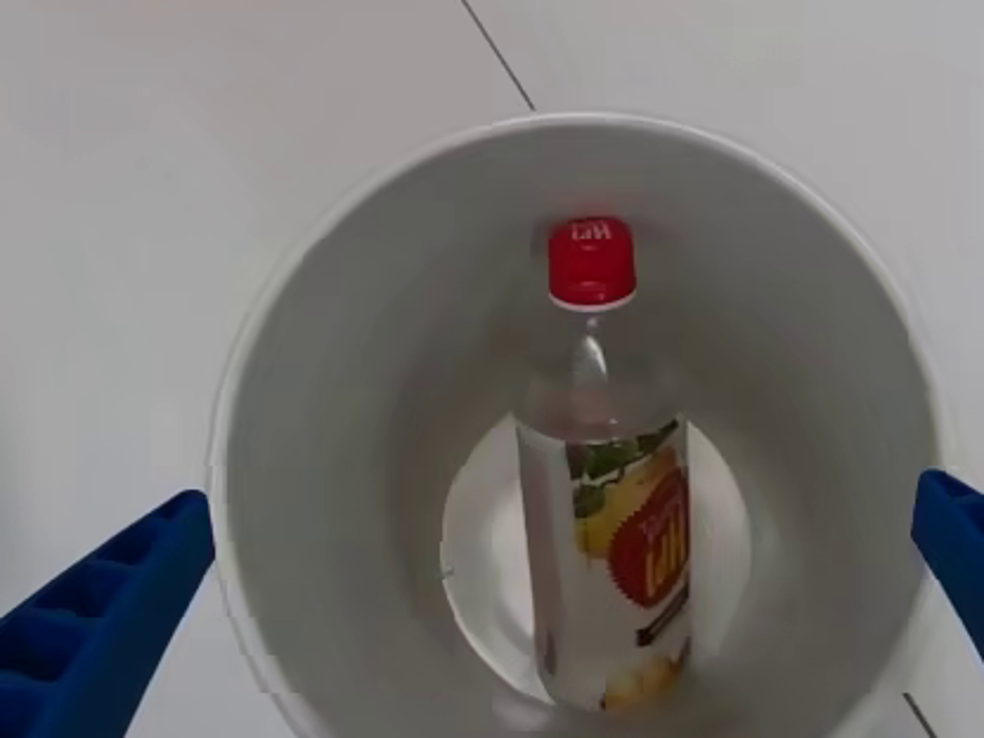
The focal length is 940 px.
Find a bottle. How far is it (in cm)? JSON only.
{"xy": [604, 488], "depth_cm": 34.1}
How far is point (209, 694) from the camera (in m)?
0.439
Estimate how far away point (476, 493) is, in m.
0.462
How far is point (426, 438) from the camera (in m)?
0.421
